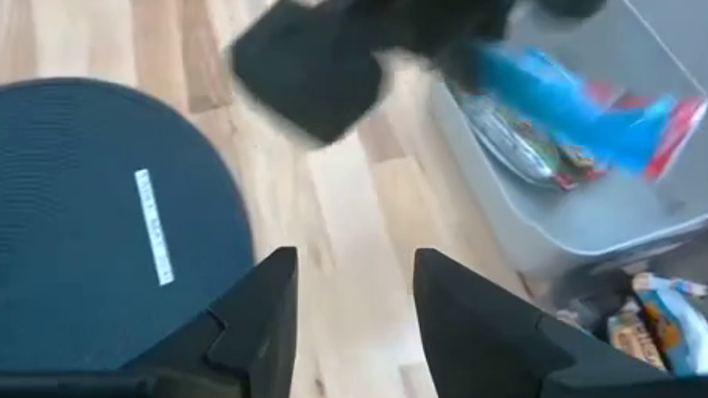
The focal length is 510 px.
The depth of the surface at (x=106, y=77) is 17.0 in.
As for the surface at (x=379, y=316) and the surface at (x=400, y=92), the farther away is the surface at (x=400, y=92).
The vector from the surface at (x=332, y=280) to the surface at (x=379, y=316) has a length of 1.6 in.
